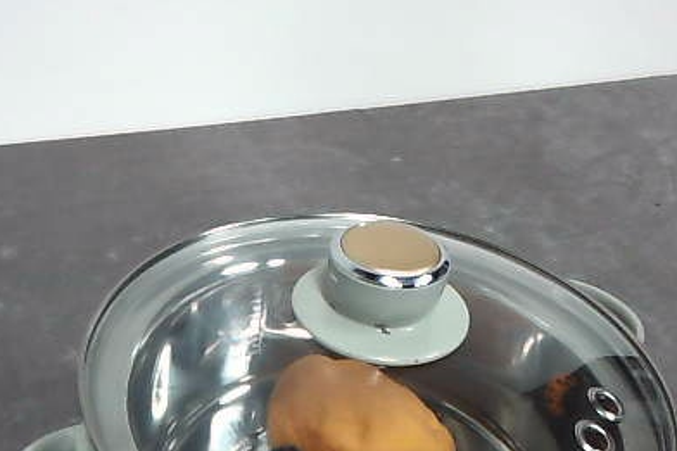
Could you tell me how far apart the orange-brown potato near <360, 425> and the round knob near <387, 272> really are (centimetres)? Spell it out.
seven centimetres

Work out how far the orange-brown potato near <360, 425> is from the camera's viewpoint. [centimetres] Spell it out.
thirty-two centimetres

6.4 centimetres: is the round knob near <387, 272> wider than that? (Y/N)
N

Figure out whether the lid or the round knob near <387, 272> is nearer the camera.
the round knob

